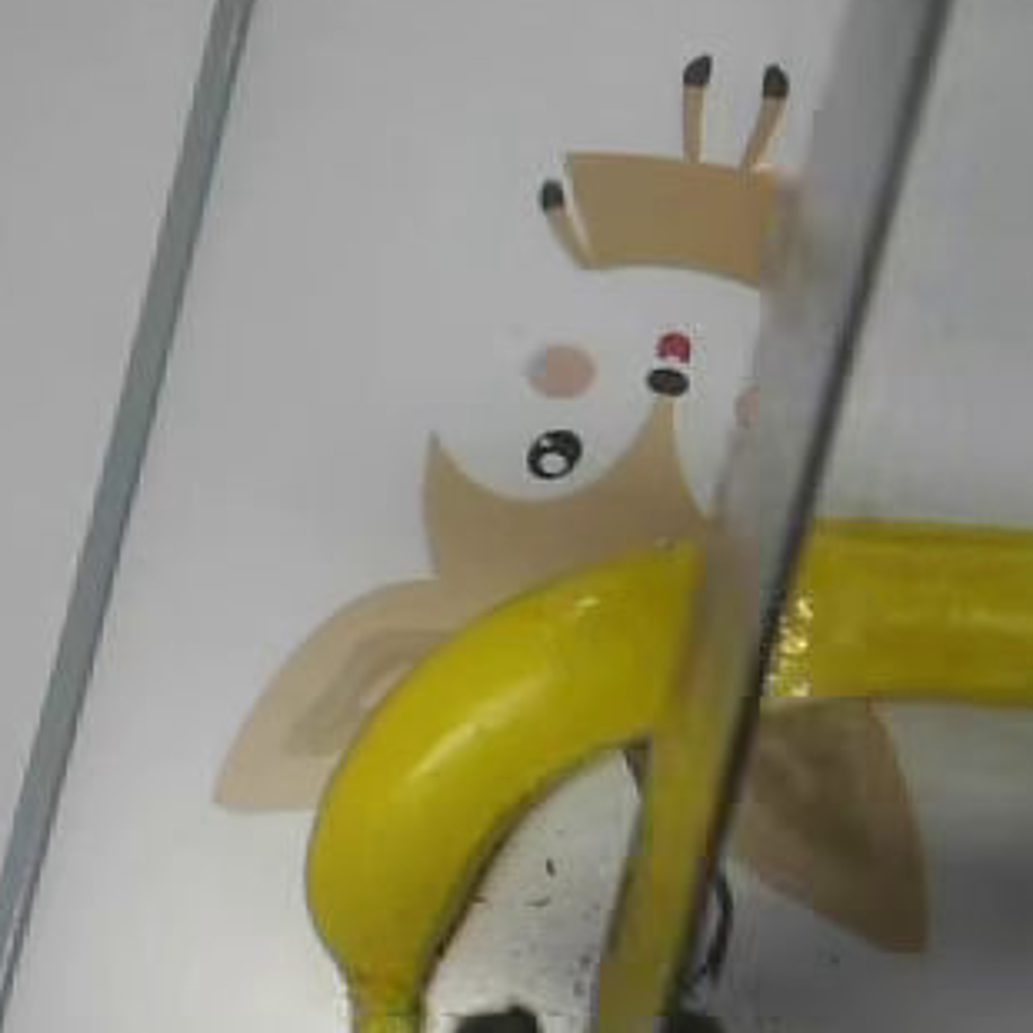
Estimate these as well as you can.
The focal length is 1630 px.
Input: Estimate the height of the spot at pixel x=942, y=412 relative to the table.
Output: roughly 0.0 centimeters
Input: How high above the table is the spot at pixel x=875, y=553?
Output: roughly 3.5 centimeters
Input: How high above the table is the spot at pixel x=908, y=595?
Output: roughly 3.6 centimeters
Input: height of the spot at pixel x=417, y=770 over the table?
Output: roughly 3.5 centimeters
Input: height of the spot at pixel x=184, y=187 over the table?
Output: roughly 0.0 centimeters
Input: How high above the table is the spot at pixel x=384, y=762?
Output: roughly 3.4 centimeters
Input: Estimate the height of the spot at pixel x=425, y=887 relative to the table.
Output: roughly 2.9 centimeters
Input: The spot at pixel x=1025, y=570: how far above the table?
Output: roughly 3.6 centimeters
